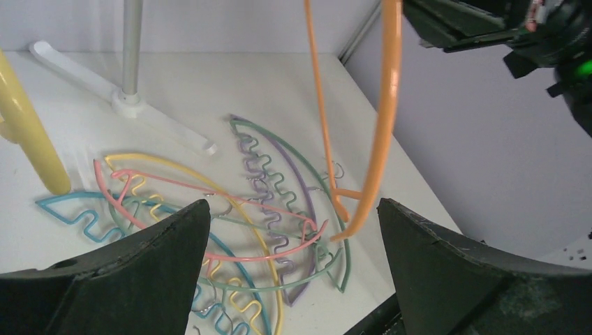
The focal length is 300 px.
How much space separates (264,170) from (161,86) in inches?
11.19

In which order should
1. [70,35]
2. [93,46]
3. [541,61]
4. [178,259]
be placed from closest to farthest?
[178,259]
[541,61]
[70,35]
[93,46]

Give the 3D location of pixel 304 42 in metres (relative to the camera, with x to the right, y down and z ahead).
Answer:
(0.022, -0.382, 0.909)

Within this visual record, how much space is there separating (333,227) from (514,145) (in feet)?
1.639

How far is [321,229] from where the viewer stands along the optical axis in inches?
23.22

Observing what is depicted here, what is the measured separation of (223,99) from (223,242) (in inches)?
13.39

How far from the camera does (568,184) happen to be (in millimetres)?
668

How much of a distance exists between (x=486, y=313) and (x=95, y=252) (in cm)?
10.0

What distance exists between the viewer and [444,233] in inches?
3.86

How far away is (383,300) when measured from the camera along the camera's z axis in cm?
60.0

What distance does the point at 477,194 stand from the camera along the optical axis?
0.821 meters

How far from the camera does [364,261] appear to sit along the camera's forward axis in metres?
0.628

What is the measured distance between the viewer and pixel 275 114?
2.437 feet

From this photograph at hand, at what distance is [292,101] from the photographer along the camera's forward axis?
797mm

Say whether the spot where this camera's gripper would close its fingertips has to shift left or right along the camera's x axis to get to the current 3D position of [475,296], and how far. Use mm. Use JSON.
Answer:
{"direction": "right", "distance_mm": 43}

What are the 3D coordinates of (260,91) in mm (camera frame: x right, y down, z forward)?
(-94, -195, 762)

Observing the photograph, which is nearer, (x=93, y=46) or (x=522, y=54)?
(x=522, y=54)

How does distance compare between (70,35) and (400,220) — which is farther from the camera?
(70,35)

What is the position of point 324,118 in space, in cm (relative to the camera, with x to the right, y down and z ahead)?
(7.1, -13.3, 79.4)

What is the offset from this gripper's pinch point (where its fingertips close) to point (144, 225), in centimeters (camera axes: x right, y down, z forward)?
(-23.5, 7.0, 31.1)

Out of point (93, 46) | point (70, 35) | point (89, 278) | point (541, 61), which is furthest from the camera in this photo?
point (93, 46)

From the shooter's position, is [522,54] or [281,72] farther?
[281,72]

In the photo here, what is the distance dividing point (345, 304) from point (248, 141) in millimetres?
384

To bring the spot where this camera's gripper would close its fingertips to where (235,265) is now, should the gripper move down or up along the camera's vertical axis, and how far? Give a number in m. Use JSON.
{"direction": "down", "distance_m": 0.147}

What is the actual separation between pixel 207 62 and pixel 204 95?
115 millimetres

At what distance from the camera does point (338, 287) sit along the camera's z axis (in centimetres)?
56.5

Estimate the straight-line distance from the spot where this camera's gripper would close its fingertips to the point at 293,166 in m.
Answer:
0.528
